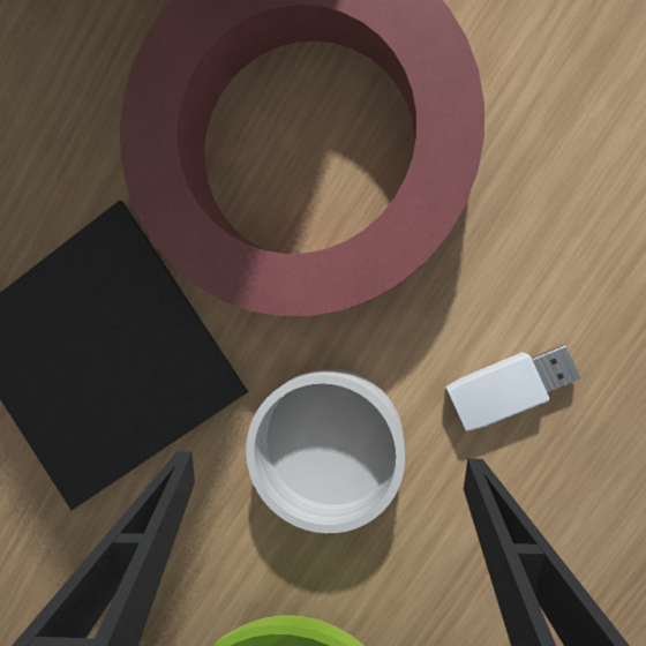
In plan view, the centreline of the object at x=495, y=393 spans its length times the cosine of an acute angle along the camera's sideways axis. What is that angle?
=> About 25°
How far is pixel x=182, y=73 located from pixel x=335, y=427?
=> About 129 millimetres
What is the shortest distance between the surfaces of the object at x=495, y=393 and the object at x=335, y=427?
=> About 19 millimetres
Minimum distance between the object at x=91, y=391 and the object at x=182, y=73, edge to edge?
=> About 9 millimetres
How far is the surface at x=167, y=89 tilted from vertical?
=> About 90°
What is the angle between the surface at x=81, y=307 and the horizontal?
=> About 0°
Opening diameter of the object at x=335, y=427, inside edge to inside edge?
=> About 47 millimetres
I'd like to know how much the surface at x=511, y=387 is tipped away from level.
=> About 0°
